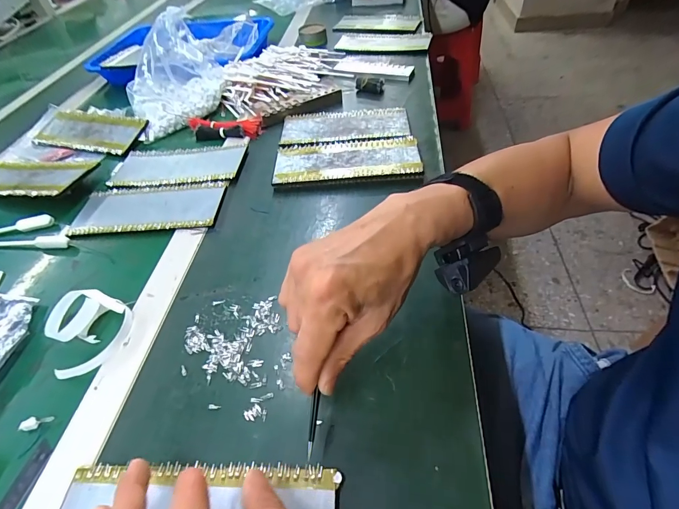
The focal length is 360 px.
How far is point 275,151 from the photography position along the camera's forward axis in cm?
54.4

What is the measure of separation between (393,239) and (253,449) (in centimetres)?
19.4

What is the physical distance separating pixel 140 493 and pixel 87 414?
0.135 m

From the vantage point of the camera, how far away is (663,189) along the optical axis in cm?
26.1

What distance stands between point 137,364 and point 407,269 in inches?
10.49

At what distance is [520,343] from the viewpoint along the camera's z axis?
501 millimetres

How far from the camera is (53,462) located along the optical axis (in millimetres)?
288

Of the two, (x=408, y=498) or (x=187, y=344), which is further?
(x=187, y=344)

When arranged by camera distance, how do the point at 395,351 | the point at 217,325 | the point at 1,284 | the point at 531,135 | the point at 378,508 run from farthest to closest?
the point at 531,135 → the point at 1,284 → the point at 217,325 → the point at 395,351 → the point at 378,508

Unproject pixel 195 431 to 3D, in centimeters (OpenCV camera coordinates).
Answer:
(-11.6, 14.3, 29.1)

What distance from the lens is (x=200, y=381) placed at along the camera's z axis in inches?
12.66

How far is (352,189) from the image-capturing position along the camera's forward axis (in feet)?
1.555

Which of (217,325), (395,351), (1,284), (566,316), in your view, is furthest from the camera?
(566,316)

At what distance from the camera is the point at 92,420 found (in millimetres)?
303

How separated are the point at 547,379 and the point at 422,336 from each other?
24.8 cm

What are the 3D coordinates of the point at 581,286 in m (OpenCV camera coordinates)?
(0.802, 0.106, 1.195)

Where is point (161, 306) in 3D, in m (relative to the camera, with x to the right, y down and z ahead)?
(-0.187, 0.054, 0.379)

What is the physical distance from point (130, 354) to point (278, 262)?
0.552ft

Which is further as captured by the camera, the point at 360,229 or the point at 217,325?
the point at 217,325

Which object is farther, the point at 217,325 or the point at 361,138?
the point at 361,138

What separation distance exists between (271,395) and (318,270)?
0.142 metres

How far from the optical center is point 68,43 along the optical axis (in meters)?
1.158

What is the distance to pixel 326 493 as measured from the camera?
25.3 centimetres
